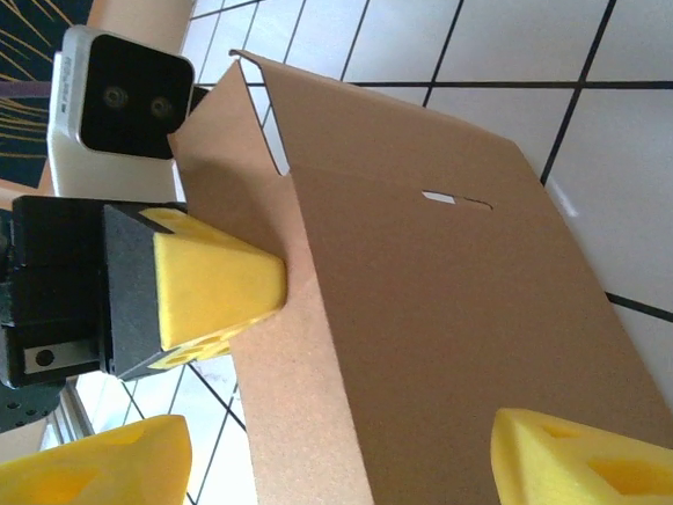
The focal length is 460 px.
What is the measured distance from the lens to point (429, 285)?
0.148m

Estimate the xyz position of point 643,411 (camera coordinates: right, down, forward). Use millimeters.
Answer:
(118, 61, 174)

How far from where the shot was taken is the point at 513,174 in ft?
0.755

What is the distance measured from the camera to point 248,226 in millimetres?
148

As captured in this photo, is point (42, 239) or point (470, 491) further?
point (42, 239)

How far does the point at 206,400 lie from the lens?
433mm

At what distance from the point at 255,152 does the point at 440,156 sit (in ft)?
0.283

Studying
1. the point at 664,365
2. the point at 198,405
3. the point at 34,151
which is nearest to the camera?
the point at 664,365

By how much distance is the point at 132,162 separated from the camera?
0.186 metres

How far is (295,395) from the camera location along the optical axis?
0.124 m

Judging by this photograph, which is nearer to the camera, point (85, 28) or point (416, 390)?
point (416, 390)

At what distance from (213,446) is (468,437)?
0.347 metres

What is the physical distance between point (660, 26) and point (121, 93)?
24.4 centimetres

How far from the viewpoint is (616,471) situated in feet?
0.228

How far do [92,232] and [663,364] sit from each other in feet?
0.770

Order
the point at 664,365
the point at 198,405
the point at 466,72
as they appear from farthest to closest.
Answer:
the point at 198,405 → the point at 466,72 → the point at 664,365

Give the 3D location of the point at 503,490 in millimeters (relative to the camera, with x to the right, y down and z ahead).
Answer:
(32, 46, 87)

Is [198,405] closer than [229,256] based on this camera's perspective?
No

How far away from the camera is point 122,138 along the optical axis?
0.180 m

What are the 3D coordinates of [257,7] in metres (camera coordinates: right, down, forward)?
(-0.090, -0.280, 0.528)

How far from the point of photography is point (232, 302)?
0.430ft

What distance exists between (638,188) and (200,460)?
40.4cm

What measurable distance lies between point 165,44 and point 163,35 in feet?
0.045
